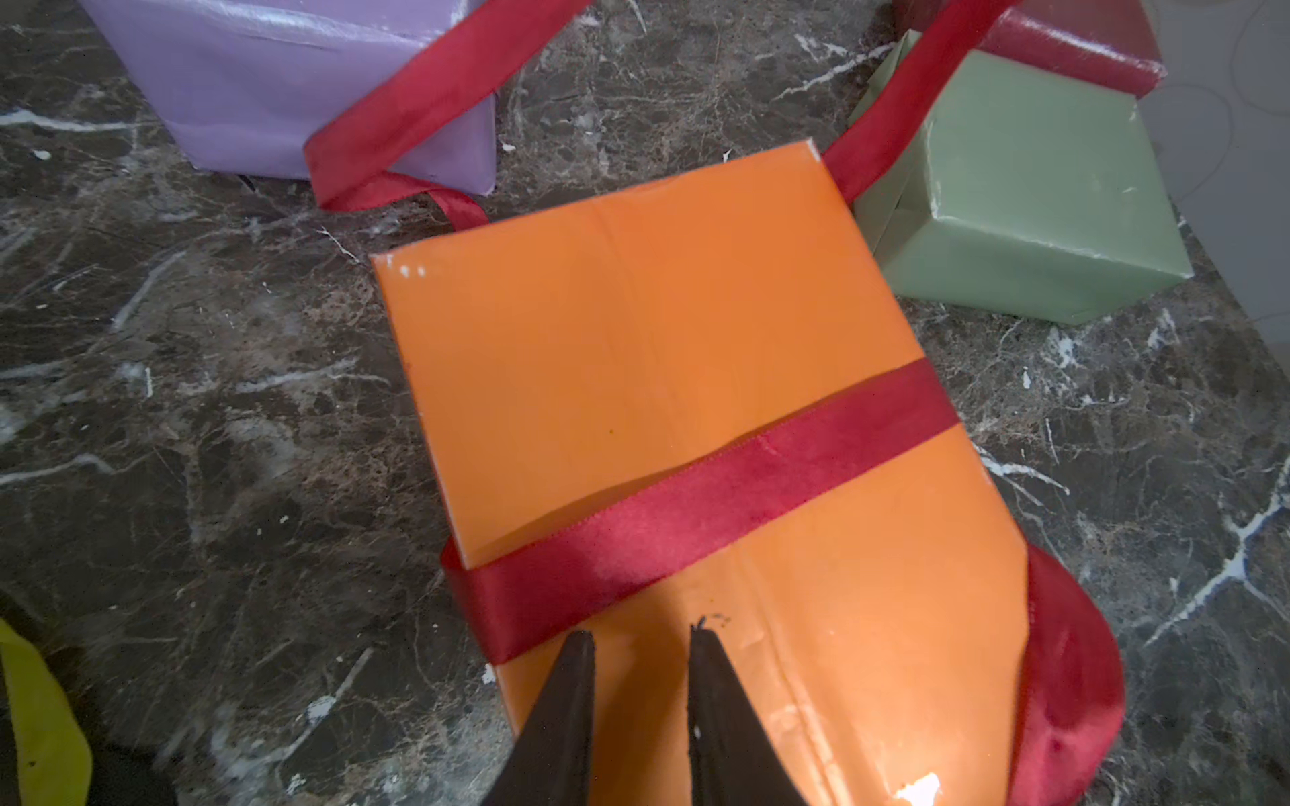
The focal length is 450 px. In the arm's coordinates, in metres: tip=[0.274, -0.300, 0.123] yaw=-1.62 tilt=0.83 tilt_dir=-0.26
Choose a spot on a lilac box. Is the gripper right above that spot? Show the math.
Lilac box: pixel (248, 71)
Spot straight below the gripper: (635, 655)
Offset right in the image ≈ -0.144 m
Offset up in the image ≈ 0.188 m
Image right, in the arm's axes = (cos(yaw), sin(yaw)) = (cos(-1.62), sin(-1.62)) = (-0.049, -0.999)
Image up, in the arm's axes = (-sin(yaw), cos(yaw)) = (0.999, -0.049)
Move = offset right · image right + offset up · image up = -0.144 · (-0.049, -0.999) + 0.188 · (0.999, -0.049) = (0.195, 0.135) m
Goal = tip + move = (0.274, -0.300) + (0.195, 0.135) = (0.469, -0.165) m
Length of the move = √(0.195² + 0.135²) = 0.237 m
Lined up (within 0.02 m)? 0.237 ≥ 0.02, so no
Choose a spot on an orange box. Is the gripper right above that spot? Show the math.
Orange box: pixel (611, 331)
Spot straight below the gripper: (635, 655)
Offset right in the image ≈ -0.007 m
Offset up in the image ≈ 0.071 m
Image right, in the arm's axes = (cos(yaw), sin(yaw)) = (cos(-1.62), sin(-1.62)) = (-0.049, -0.999)
Image up, in the arm's axes = (-sin(yaw), cos(yaw)) = (0.999, -0.049)
Move = offset right · image right + offset up · image up = -0.007 · (-0.049, -0.999) + 0.071 · (0.999, -0.049) = (0.071, 0.004) m
Goal = tip + move = (0.274, -0.300) + (0.071, 0.004) = (0.345, -0.296) m
Length of the move = √(0.071² + 0.004²) = 0.071 m
Lined up (within 0.02 m)? 0.071 ≥ 0.02, so no
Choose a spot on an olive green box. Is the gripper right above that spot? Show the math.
Olive green box: pixel (1018, 213)
Spot straight below the gripper: (635, 655)
Offset right in the image ≈ 0.219 m
Offset up in the image ≈ 0.186 m
Image right, in the arm's axes = (cos(yaw), sin(yaw)) = (cos(-1.62), sin(-1.62)) = (-0.049, -0.999)
Image up, in the arm's axes = (-sin(yaw), cos(yaw)) = (0.999, -0.049)
Move = offset right · image right + offset up · image up = 0.219 · (-0.049, -0.999) + 0.186 · (0.999, -0.049) = (0.175, -0.228) m
Goal = tip + move = (0.274, -0.300) + (0.175, -0.228) = (0.449, -0.528) m
Length of the move = √(0.175² + (-0.228)²) = 0.287 m
Lined up (within 0.02 m)? 0.287 ≥ 0.02, so no
